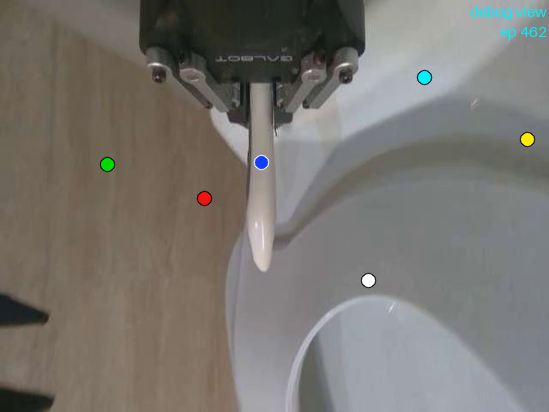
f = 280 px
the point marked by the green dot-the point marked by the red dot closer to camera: the point marked by the green dot
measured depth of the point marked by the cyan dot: 20 centimetres
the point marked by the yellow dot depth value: 16 centimetres
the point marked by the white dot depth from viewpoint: 20 centimetres
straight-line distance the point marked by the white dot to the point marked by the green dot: 49 centimetres
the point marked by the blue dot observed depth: 18 centimetres
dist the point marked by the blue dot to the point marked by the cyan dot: 12 centimetres
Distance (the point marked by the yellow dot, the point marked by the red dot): 54 centimetres
